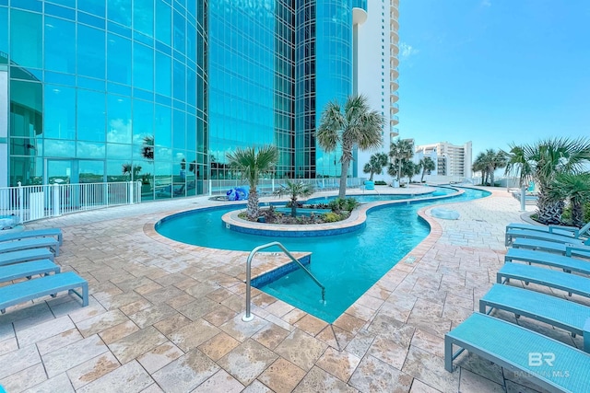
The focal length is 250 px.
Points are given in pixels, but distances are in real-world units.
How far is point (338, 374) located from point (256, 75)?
28.4 metres

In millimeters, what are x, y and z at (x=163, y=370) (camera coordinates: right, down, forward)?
(-1059, 1405, 2006)

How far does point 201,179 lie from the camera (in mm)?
17719

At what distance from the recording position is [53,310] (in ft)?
9.42

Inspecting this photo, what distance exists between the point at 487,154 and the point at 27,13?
5308 cm

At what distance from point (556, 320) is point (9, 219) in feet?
35.6

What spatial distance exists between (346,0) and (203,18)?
20.9 m

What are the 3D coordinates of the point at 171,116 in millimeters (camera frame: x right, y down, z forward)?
(-7440, -4812, 14930)

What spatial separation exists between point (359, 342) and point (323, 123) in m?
11.2

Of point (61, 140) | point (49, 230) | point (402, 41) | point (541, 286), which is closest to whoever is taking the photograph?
point (541, 286)

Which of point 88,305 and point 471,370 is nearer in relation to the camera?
point 471,370

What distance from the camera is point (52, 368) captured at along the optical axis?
201 centimetres

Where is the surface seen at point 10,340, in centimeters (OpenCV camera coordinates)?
(-269, 137, 235)

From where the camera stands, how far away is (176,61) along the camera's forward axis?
15.3m

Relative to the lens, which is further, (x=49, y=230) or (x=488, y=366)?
(x=49, y=230)

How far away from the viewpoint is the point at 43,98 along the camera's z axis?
35.7ft

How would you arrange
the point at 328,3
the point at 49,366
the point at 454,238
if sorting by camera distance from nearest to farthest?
the point at 49,366, the point at 454,238, the point at 328,3

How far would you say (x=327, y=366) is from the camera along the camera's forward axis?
2.07 m

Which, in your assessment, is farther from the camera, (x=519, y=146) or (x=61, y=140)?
(x=61, y=140)

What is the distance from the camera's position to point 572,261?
3.62 meters

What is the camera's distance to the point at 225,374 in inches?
77.8

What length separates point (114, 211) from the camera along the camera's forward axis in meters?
10.4

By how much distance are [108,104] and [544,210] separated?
1859 centimetres
